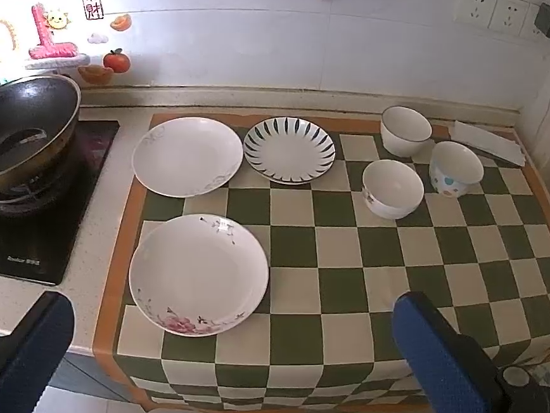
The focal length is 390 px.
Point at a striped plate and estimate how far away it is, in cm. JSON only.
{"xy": [290, 150], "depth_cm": 74.2}
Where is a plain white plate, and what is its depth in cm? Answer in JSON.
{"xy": [187, 157], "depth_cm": 73.4}
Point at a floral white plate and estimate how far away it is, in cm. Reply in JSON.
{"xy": [198, 274], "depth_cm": 56.3}
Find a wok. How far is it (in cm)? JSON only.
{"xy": [8, 143], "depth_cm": 68.5}
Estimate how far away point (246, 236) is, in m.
0.578
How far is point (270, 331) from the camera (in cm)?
50.3
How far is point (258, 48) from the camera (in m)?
0.739
